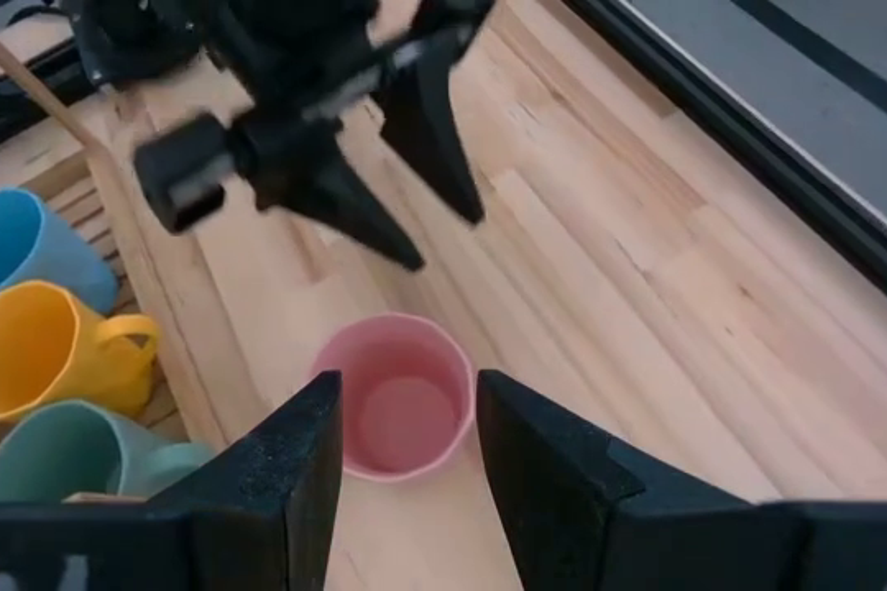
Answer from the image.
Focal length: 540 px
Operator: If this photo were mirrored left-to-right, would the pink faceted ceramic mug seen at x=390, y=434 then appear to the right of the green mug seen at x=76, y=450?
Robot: no
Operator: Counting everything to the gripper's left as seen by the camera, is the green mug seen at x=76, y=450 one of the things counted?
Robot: yes
